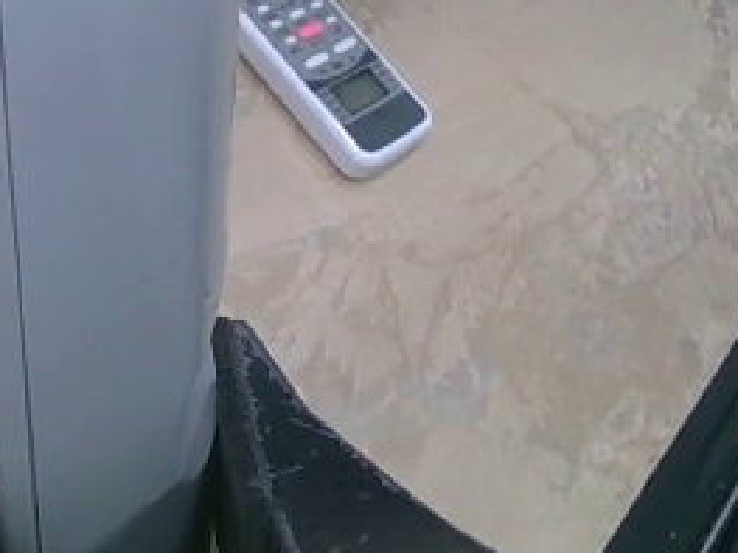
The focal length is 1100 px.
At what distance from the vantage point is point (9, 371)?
82mm

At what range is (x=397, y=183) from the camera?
1.584ft

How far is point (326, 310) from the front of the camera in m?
0.435

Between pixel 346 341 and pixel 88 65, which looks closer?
pixel 88 65

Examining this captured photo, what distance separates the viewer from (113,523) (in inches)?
3.69

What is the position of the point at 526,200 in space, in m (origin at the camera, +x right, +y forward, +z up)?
(0.069, 0.515, 0.035)

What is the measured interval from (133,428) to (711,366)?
46.8cm

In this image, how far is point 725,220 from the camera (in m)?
0.575

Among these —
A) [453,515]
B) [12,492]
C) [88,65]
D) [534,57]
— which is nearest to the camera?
[88,65]

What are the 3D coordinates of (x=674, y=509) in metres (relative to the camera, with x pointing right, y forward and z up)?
(0.120, 0.476, -0.092)

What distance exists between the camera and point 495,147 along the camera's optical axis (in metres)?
0.522

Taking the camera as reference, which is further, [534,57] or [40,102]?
[534,57]

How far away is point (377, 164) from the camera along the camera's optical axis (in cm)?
46.4

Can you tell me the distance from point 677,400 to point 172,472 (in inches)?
17.21

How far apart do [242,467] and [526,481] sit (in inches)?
14.37

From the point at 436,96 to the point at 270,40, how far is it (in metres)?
0.093

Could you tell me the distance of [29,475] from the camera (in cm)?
8.9

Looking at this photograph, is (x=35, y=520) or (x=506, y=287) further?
(x=506, y=287)

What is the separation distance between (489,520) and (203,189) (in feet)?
1.204

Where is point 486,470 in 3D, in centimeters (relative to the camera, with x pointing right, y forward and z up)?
(4.3, 44.0, -7.3)

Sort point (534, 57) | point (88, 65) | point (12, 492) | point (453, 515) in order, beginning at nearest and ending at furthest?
point (88, 65), point (12, 492), point (453, 515), point (534, 57)

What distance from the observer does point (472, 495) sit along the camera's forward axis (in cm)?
43.2
